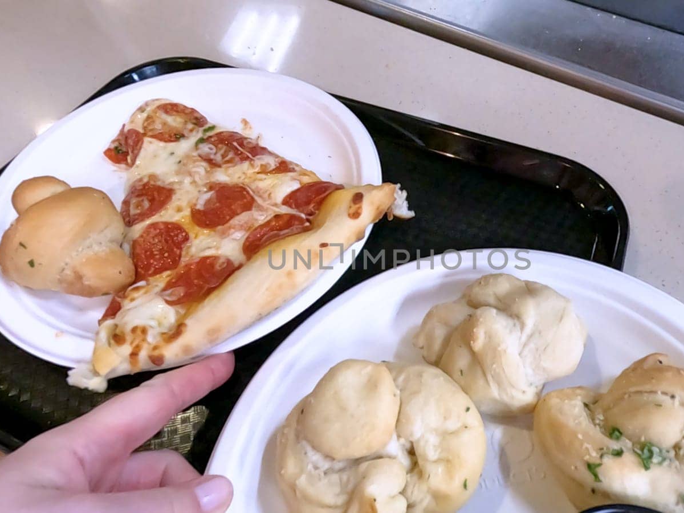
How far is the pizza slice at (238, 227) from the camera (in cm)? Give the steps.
Edge pixels: (68, 380), (404, 195)
True size ≈ 20.9 cm
Apparent size = √((404 − 68)² + (380 − 195)²) = 384 px
Focal length ≈ 720 px
Distance = focal length × true size / apparent size = 720 × 20.9 / 384 = 39.2 cm
